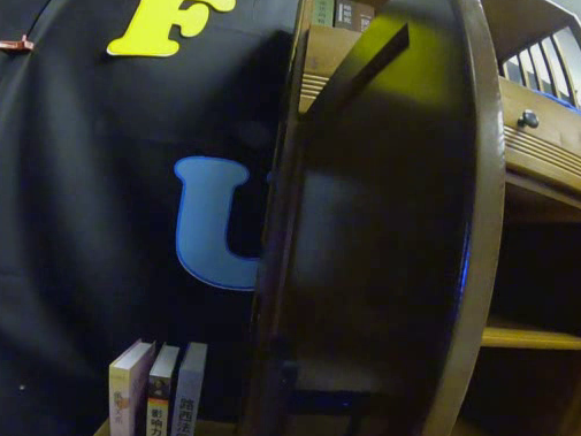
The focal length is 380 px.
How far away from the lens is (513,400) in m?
0.571

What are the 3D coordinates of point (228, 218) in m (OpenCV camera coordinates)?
(-0.128, -0.002, 0.758)

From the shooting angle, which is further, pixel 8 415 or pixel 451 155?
pixel 8 415

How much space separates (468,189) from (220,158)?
726mm

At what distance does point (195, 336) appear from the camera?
2.392 feet

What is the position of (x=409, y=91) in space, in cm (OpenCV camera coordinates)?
(4.4, -5.5, 12.7)

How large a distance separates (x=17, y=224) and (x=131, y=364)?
48.0 cm

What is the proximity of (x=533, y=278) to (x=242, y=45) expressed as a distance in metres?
0.880

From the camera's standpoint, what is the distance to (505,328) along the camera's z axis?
0.480m

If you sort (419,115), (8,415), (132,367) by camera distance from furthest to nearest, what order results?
1. (8,415)
2. (132,367)
3. (419,115)

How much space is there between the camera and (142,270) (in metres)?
0.717

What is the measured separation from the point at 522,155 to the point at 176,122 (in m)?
0.662

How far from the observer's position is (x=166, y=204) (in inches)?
29.13

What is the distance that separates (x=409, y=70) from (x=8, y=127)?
0.869m

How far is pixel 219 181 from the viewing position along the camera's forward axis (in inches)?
29.95

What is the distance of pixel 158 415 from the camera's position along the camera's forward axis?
415mm

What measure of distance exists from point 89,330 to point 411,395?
78.3 cm

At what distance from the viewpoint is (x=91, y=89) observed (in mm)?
722

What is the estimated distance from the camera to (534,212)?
0.601 m

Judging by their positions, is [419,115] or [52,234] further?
[52,234]

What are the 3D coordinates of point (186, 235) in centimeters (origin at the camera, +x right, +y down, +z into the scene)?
(-21.3, 3.7, 73.8)

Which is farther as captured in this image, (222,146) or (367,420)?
(222,146)

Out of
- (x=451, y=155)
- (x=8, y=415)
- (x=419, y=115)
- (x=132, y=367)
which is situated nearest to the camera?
(x=451, y=155)
